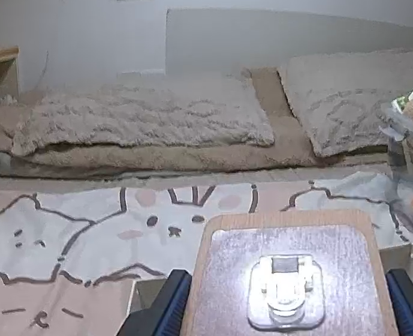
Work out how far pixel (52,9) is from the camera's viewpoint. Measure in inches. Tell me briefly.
45.2 in, roughly.
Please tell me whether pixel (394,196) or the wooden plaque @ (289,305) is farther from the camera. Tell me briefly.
I think pixel (394,196).
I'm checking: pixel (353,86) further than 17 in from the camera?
yep
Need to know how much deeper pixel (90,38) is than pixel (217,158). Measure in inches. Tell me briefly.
By about 12.4 in.
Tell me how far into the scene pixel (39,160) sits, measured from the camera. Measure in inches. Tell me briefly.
32.8 in from the camera.
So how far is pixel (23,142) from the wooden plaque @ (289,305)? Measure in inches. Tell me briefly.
Estimated: 34.9 in.
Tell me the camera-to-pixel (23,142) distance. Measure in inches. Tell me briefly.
Roughly 32.8 in.
